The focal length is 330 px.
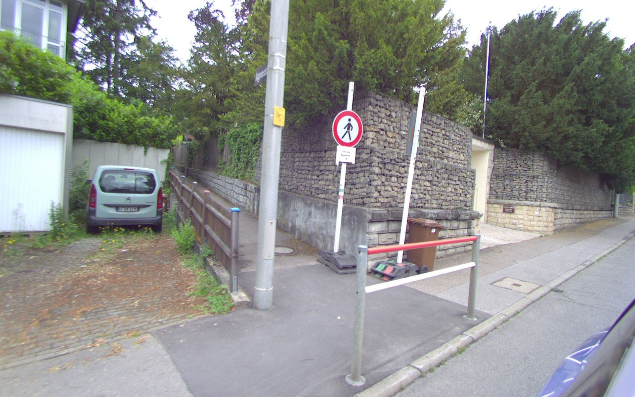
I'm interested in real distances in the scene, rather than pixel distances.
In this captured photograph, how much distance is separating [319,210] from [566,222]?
1239cm

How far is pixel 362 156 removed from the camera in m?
5.82

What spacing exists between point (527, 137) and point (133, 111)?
50.7ft

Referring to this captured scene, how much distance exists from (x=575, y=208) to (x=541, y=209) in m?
3.61

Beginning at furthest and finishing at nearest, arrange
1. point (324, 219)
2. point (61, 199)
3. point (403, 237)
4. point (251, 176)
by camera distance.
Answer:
point (251, 176) → point (61, 199) → point (324, 219) → point (403, 237)

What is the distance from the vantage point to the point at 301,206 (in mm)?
7383

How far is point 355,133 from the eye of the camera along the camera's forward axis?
5.49 m

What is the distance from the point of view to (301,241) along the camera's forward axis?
279 inches

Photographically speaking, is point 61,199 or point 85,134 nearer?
point 61,199

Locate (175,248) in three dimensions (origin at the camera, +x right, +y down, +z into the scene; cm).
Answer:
(-299, 112, 714)

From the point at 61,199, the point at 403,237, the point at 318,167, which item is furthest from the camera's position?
the point at 61,199

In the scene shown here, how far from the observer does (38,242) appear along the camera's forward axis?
6.84 meters

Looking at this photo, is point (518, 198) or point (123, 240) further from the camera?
point (518, 198)

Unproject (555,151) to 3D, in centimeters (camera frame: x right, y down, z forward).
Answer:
(923, -160, 1249)

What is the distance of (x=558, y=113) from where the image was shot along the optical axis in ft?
38.5

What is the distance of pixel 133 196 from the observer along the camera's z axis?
859 centimetres

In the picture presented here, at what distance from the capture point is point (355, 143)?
550 centimetres

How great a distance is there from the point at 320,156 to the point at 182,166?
21155mm

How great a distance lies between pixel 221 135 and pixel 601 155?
1648 cm

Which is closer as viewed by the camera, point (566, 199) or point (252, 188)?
point (252, 188)

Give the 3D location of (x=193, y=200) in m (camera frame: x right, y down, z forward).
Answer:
(-4.42, 0.19, 12.09)

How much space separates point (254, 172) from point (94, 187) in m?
4.52

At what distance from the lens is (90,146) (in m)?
13.0
